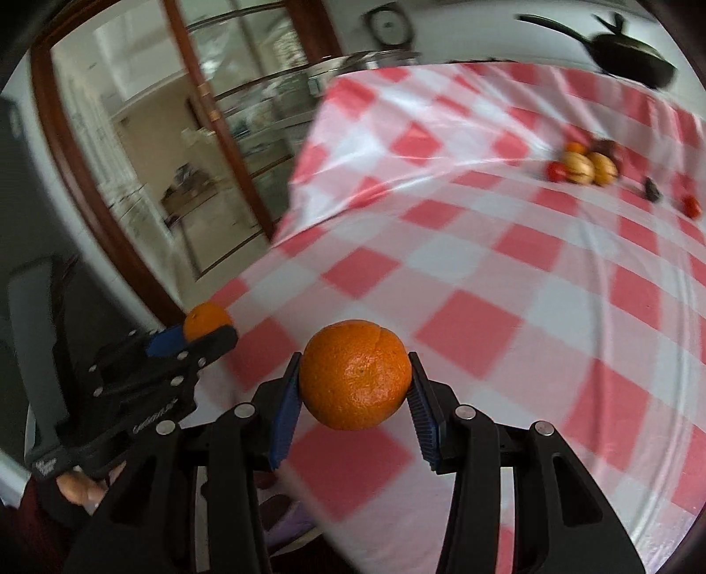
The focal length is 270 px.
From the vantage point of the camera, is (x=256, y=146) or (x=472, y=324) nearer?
(x=472, y=324)

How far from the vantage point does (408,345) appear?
174 mm

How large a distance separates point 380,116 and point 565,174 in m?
0.262

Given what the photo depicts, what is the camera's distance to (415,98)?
297 millimetres

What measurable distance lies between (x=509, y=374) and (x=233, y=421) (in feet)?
0.474

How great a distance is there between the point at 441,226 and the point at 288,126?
1.128m

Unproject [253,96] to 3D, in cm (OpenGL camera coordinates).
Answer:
(-54.4, 106.1, -111.4)

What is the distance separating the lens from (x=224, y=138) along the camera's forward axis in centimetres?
109.1

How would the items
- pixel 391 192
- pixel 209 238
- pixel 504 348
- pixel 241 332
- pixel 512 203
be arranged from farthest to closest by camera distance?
pixel 209 238
pixel 391 192
pixel 512 203
pixel 241 332
pixel 504 348

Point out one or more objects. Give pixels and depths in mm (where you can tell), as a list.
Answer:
- wok [631,58]
- cloth [486,274]: 197 mm

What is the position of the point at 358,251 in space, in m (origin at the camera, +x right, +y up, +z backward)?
(0.005, 0.041, -0.268)

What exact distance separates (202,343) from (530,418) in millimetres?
199

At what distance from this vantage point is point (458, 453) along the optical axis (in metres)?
0.062

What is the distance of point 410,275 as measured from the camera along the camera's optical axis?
8.71 inches

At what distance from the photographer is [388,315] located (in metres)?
0.198

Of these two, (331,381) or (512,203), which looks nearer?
(331,381)

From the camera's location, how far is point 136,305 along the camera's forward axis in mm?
1048

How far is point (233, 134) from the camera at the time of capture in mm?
1152
